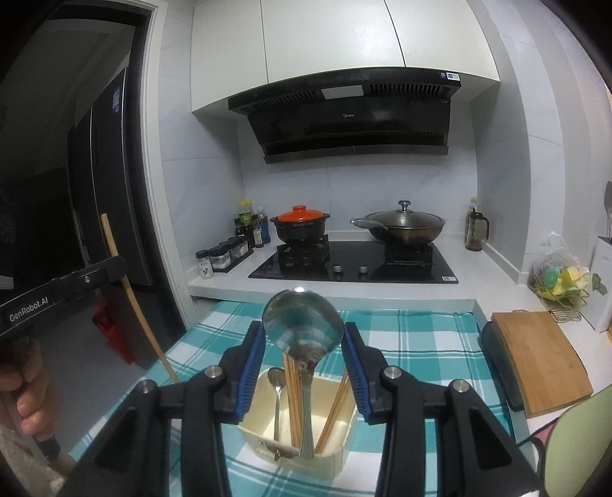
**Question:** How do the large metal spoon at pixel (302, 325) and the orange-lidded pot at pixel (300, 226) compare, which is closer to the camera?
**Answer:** The large metal spoon

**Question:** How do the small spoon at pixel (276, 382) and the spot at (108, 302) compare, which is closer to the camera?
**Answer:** The small spoon at pixel (276, 382)

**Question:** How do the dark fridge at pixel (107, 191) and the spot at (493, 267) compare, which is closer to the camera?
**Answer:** The spot at (493, 267)

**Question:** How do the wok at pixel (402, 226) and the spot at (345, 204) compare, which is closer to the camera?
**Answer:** The wok at pixel (402, 226)

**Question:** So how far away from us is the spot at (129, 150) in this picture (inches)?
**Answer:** 24.4 in

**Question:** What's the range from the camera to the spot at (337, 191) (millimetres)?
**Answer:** 1121 mm

